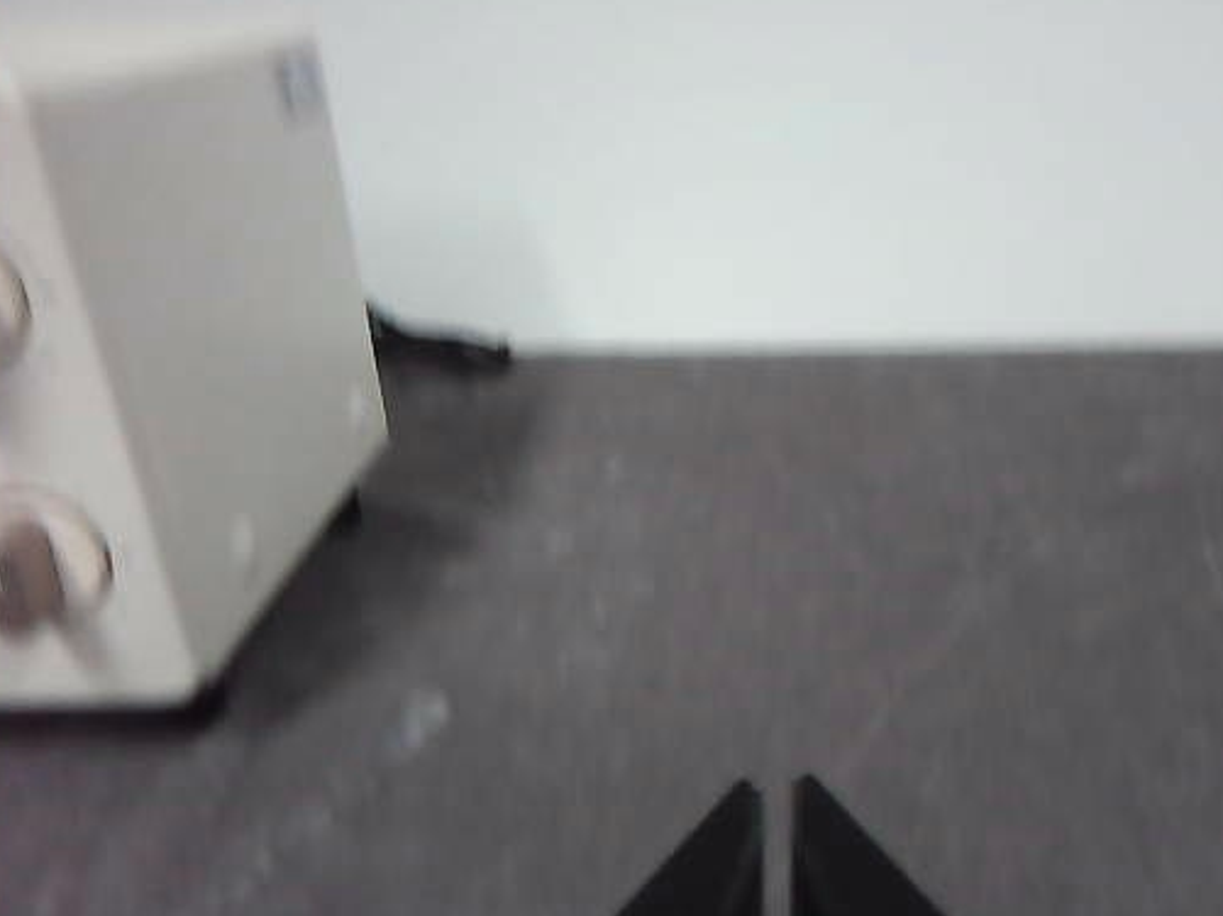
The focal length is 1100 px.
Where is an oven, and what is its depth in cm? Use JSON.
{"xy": [142, 382], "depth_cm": 29.5}
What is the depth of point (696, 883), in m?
0.096
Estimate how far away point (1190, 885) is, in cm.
30.5
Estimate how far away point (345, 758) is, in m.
0.347
